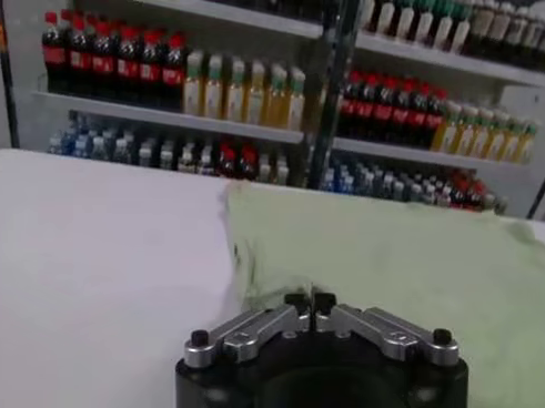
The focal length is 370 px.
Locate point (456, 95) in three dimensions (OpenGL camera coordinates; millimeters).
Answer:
(872, 511, -1680)

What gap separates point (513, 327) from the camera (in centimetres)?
40.4

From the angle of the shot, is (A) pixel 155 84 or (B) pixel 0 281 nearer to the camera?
(B) pixel 0 281

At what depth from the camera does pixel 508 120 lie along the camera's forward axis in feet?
4.656

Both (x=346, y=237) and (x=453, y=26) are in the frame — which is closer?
(x=346, y=237)

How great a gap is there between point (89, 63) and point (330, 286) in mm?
1144

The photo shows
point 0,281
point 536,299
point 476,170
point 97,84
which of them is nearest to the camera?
point 0,281

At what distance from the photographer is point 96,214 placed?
0.470 metres

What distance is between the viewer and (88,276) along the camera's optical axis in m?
0.372

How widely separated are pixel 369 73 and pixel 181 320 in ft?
4.156

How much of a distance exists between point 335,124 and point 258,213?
0.796m

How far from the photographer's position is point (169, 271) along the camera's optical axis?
40.1cm

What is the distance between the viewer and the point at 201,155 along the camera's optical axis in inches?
54.94

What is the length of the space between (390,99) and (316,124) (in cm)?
33.1

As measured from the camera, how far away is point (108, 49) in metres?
1.176

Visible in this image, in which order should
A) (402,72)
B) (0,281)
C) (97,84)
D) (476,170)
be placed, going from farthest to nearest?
(476,170) > (402,72) > (97,84) > (0,281)

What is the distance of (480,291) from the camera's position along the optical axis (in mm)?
461

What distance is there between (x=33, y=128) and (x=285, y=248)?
3.848 feet

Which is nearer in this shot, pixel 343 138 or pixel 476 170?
pixel 343 138

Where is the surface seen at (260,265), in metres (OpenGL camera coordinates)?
(-0.014, -0.072, -0.428)

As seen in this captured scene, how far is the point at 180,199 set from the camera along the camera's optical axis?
54.1cm

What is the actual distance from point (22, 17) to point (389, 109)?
128.2 cm

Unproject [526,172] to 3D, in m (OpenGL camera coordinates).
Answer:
(1.078, 0.134, -1.487)
